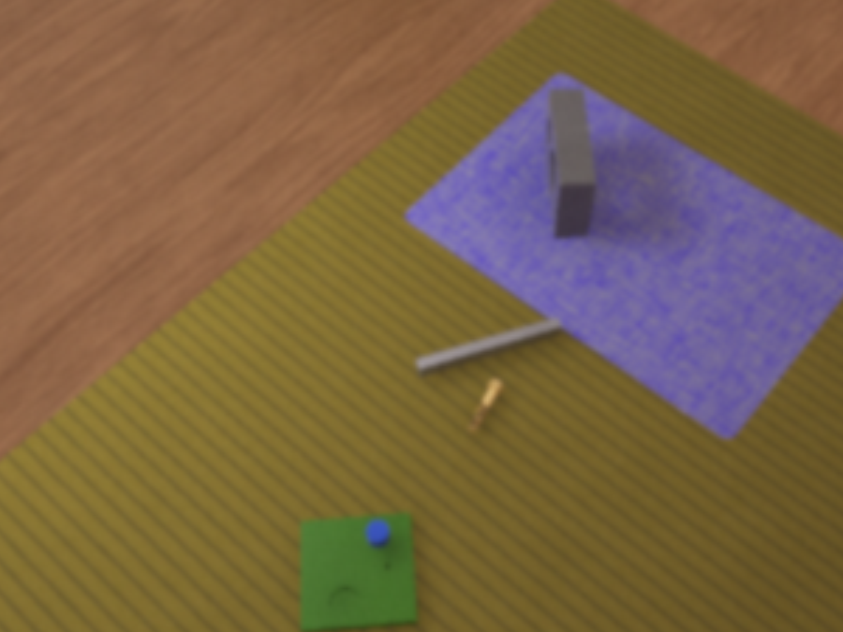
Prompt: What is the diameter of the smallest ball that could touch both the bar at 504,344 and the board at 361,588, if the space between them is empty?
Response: 5 inches.

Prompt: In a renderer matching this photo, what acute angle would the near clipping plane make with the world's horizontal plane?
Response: 32°.

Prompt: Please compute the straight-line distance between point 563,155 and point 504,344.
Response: 7 inches.

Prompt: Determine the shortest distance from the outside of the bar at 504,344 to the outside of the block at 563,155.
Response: 4 inches.

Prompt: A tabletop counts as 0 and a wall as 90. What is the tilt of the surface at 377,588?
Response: 0°.

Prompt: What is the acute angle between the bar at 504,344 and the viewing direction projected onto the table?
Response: 75°.

